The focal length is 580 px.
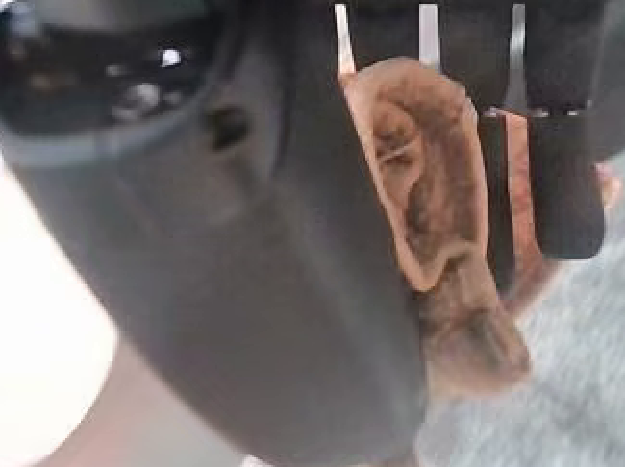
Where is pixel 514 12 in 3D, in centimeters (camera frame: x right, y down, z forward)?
(3.5, -3.9, 9.4)

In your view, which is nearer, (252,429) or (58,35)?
(58,35)

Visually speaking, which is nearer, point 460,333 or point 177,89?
point 177,89

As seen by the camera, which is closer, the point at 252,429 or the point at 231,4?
the point at 231,4

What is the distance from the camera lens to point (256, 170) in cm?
6.2

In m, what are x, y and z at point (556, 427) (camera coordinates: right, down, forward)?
(0.203, 0.161, 0.475)

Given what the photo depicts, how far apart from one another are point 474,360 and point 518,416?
0.456 metres

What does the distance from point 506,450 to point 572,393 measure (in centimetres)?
7.5

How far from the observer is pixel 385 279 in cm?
8.4

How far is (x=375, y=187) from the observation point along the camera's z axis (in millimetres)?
81

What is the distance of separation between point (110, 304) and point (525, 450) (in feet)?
1.601

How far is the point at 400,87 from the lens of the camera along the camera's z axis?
91 millimetres

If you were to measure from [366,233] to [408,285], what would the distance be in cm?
1.8

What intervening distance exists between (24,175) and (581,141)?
0.092 m

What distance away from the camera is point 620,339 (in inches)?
18.41

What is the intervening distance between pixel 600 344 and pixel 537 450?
0.335 feet

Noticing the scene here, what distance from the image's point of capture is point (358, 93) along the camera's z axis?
0.088 meters

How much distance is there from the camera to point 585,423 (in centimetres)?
45.9

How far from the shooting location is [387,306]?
0.276 ft

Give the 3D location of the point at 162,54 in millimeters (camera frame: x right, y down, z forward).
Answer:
(-15, -19, 61)

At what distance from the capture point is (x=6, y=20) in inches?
2.63
